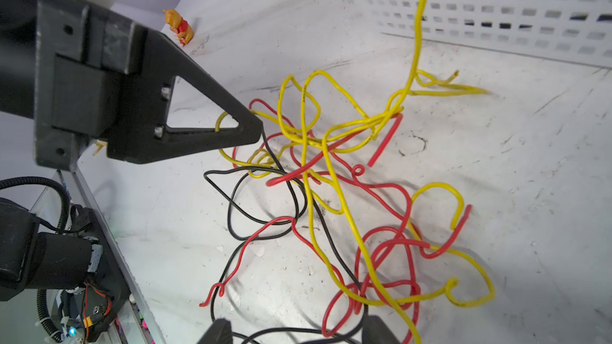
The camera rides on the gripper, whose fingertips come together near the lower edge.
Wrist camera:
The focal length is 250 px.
[request] Starting from the current fingertip position, how should the arm move in the gripper frame to reach the white basket at (578,17)? In centimetres, please.
[reply] 15.4 centimetres to the right, then 10.3 centimetres up, then 9.4 centimetres forward
